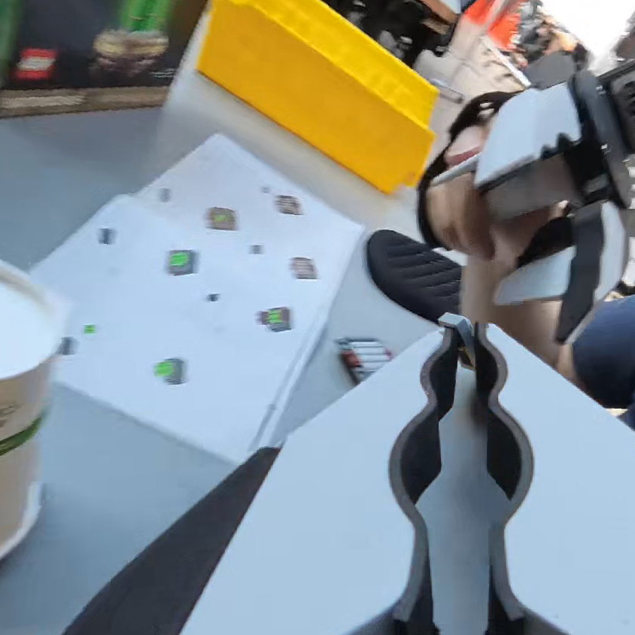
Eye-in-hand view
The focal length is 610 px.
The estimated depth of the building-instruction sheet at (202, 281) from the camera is 50.1 centimetres.
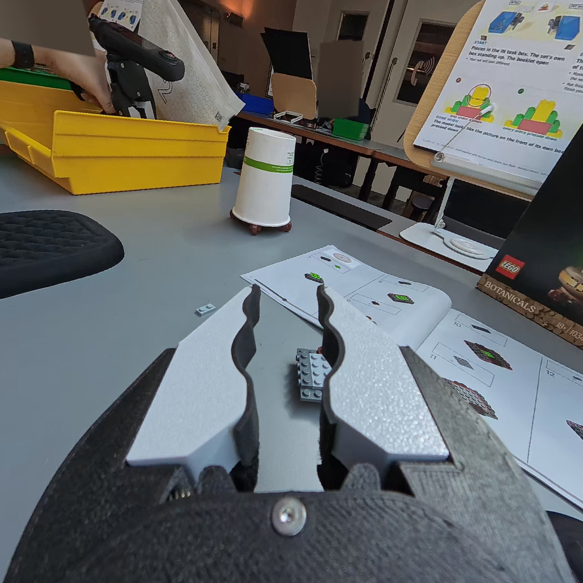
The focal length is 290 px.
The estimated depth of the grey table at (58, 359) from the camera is 19.4 centimetres.
